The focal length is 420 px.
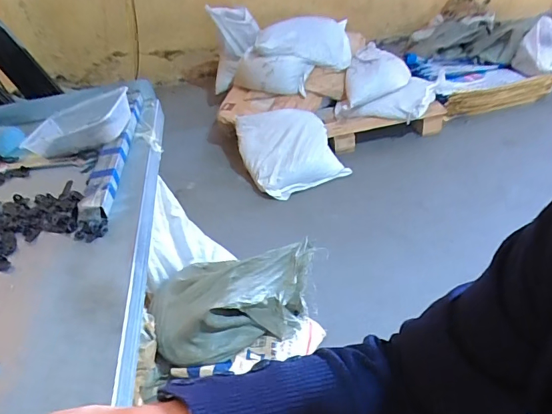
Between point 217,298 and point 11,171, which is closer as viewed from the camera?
point 11,171

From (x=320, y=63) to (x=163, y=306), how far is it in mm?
1555

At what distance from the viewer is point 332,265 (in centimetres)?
173.2

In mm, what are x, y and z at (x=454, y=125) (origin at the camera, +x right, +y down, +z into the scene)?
(1001, -454, 2359)

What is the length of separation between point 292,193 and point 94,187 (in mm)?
1403

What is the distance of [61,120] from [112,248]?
0.331m

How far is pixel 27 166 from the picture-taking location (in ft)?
2.061

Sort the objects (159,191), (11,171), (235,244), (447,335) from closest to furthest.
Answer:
(447,335) < (11,171) < (159,191) < (235,244)

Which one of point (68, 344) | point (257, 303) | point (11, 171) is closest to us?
point (68, 344)

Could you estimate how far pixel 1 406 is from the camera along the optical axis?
0.335 m

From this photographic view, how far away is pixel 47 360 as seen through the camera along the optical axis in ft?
1.187

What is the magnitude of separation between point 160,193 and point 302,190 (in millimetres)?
790

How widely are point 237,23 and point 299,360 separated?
1.995m

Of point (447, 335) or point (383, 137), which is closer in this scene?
point (447, 335)

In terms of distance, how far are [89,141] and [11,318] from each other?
292mm

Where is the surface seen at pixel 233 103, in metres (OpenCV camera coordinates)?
(-0.222, -0.540, 2.196)

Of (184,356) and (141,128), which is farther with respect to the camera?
(184,356)

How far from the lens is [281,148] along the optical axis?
1.965m

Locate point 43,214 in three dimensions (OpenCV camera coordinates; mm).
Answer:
(-288, 9, 523)

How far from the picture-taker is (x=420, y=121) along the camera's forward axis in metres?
2.211

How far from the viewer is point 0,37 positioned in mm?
1603

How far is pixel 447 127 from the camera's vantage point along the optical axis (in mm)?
2324

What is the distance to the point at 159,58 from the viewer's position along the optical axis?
2.634 meters
